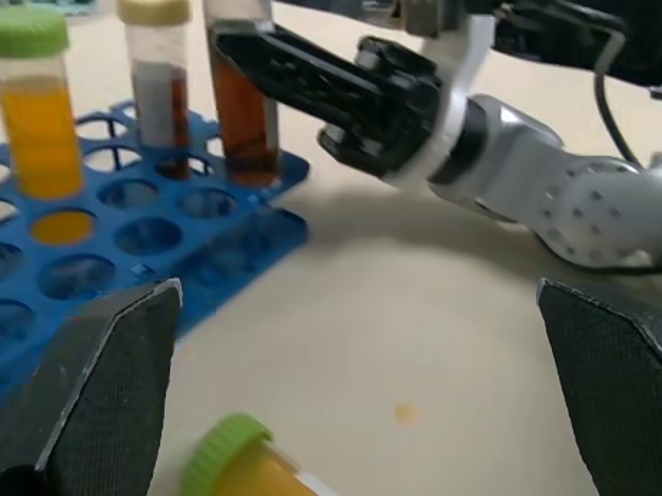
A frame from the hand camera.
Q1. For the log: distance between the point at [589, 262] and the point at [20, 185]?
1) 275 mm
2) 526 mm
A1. 1

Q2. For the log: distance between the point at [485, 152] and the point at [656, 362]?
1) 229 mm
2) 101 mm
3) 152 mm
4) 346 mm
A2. 1

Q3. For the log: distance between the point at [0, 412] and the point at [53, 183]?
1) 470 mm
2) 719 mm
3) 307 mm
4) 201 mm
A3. 4

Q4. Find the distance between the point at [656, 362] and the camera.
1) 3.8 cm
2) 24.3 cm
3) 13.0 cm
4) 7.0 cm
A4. 4

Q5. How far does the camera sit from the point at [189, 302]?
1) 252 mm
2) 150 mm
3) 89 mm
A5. 1

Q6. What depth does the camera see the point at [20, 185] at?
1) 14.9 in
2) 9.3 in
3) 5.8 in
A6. 2

